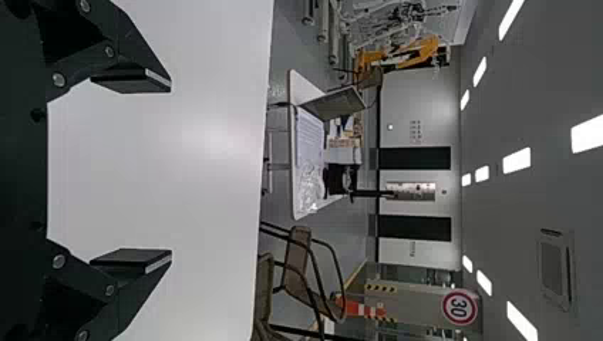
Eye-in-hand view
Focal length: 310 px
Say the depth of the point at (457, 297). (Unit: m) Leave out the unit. 4.230
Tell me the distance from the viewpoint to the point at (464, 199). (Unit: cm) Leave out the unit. 916.0
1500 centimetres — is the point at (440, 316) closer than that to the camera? Yep
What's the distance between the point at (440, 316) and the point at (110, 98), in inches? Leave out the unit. 325.6
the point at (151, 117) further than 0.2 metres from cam Yep
